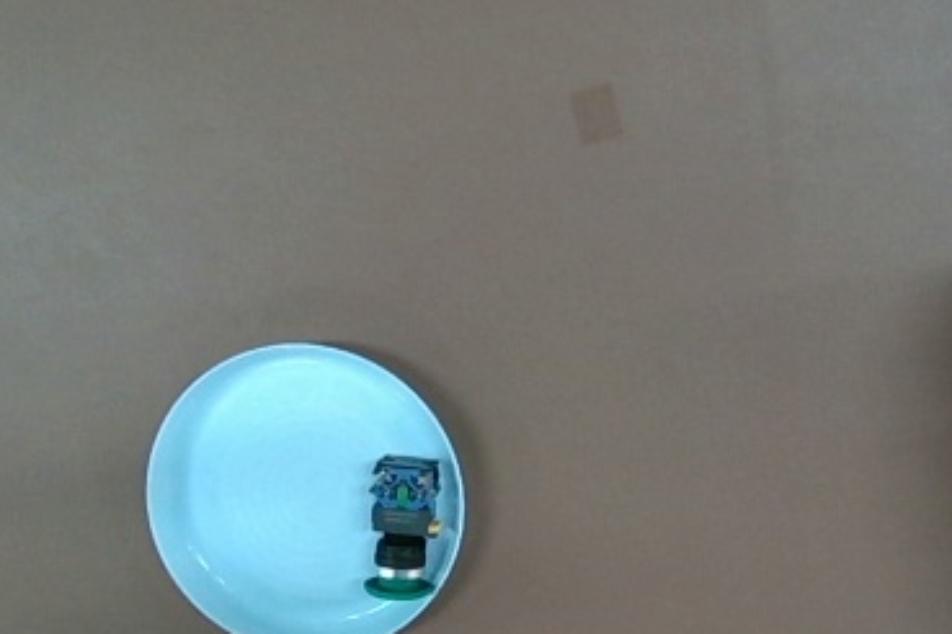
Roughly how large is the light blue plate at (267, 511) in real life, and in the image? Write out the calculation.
Physical span ≈ 18.6 cm
Edges: (191, 385), (419, 613)
Span in pixels = √((419 − 191)² + (613 − 385)²) = 322 px
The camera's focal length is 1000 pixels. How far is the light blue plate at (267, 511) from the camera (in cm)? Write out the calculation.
Depth = focal length × physical span ÷ span in pixels = 1000 × 18.6 ÷ 322 = 57.8 cm
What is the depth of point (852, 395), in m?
0.57
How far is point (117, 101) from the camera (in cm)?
56.2
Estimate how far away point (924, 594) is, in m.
0.58
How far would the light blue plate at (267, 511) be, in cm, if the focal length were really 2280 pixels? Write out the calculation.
Depth = focal length × physical span ÷ span in pixels = 2280 × 18.6 ÷ 322 = 131.7 cm
